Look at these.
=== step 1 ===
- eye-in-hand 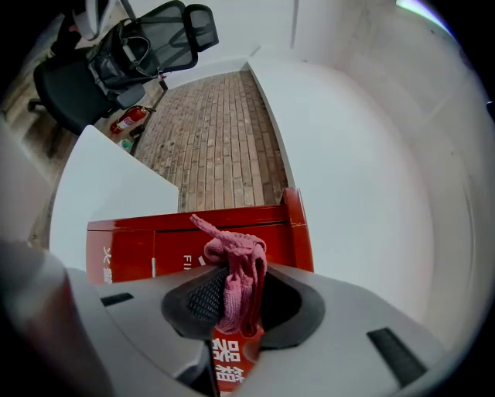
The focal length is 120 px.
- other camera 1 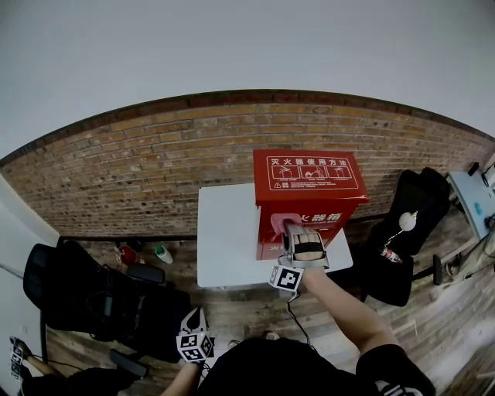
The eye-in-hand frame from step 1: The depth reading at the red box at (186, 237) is 5.8 inches.
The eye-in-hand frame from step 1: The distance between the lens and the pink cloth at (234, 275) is 3.2 inches.
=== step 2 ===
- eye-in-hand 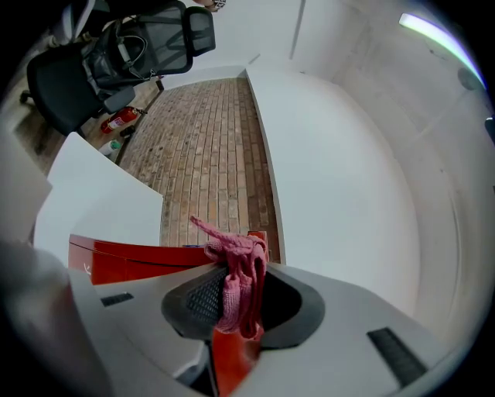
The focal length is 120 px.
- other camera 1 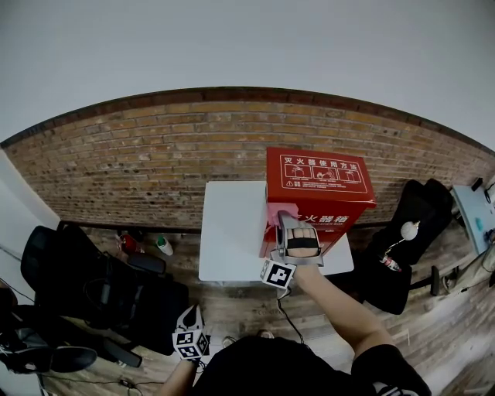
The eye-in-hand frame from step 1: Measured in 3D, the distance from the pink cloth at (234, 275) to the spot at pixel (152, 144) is 53.8 inches.
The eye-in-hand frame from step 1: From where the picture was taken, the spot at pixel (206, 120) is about 35.4 inches away.
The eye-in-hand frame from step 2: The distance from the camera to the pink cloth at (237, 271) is 3.4 inches.
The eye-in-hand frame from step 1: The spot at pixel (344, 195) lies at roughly 19.9 inches from the camera.
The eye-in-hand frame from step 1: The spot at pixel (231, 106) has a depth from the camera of 36.9 inches.
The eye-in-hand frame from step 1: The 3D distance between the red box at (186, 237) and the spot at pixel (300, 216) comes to 6.0 inches.
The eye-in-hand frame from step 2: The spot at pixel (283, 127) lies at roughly 28.2 inches from the camera.
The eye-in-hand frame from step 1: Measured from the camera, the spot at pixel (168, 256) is 5.5 inches away.
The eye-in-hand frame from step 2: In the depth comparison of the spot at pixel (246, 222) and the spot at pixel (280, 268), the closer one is the spot at pixel (280, 268).
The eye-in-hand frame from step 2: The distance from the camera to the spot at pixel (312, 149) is 26.2 inches.
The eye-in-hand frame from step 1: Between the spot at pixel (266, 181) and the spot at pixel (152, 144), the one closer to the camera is the spot at pixel (266, 181).
